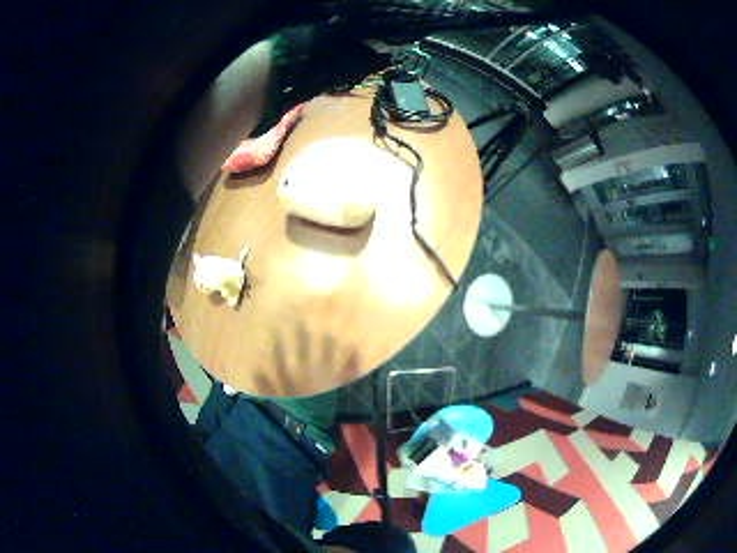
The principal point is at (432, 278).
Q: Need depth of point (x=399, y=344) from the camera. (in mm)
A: 259 millimeters
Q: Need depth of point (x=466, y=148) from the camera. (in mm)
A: 304 millimeters
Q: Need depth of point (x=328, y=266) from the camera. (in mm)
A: 221 millimeters
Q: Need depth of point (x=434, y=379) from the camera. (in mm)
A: 1288 millimeters
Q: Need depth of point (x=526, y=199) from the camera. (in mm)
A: 1621 millimeters
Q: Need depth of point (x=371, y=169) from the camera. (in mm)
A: 242 millimeters
